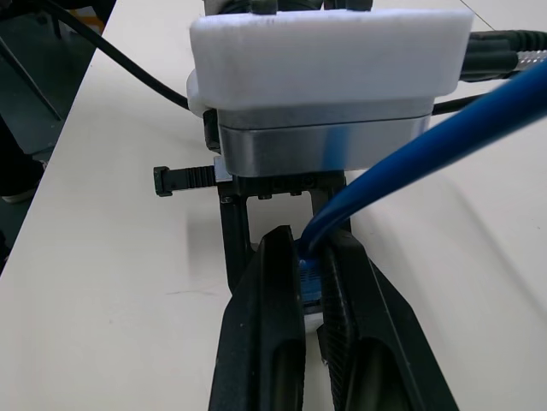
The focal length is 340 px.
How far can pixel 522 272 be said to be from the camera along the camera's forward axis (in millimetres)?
169

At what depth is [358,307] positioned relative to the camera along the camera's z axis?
0.063m

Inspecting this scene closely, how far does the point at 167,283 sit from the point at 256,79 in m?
0.115

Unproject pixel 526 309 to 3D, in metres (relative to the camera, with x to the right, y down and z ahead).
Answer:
(0.121, 0.049, 0.157)

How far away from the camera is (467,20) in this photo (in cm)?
6.6

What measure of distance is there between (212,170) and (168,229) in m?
0.049

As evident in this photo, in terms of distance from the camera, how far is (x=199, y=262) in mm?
162

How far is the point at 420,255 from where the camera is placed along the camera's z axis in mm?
171

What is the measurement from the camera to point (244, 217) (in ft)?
0.418

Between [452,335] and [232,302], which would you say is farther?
[452,335]

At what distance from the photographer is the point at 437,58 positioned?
0.227 feet

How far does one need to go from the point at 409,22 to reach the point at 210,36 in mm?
38

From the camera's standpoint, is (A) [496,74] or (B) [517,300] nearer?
(A) [496,74]

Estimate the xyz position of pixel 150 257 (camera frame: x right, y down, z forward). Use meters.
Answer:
(-0.057, 0.024, 0.162)

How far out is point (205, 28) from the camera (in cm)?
6.1

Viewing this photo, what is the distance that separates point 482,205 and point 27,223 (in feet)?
0.818

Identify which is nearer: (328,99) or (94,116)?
(328,99)
